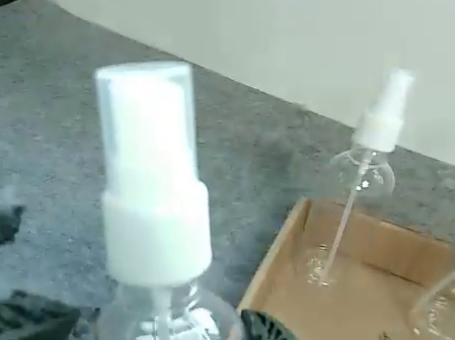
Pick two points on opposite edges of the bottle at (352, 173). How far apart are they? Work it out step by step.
Physical size ≈ 3.8 cm
Edges: (331, 159), (388, 196)
Apparent size = √((388 - 331)² + (196 - 159)²) = 68 px
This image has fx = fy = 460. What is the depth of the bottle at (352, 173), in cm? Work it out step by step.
Depth = focal length × physical size / apparent size = 460 × 3.8 / 68 = 25.7 cm
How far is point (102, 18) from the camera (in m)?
0.595
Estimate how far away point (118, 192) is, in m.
0.092
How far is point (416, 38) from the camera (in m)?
0.383
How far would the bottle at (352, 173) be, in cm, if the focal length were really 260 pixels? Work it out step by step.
Depth = focal length × physical size / apparent size = 260 × 3.8 / 68 = 14.5 cm
